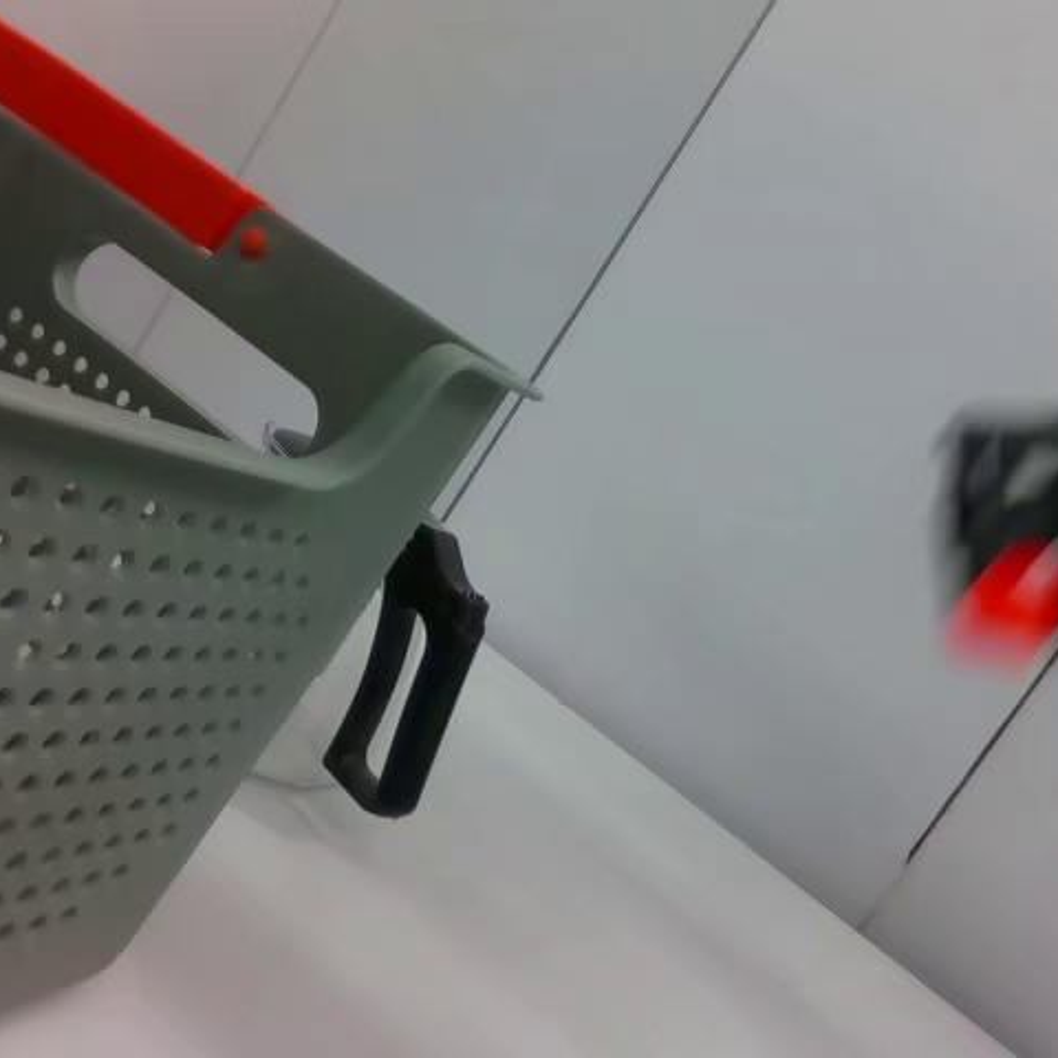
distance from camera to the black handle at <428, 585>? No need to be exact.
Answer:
50 centimetres
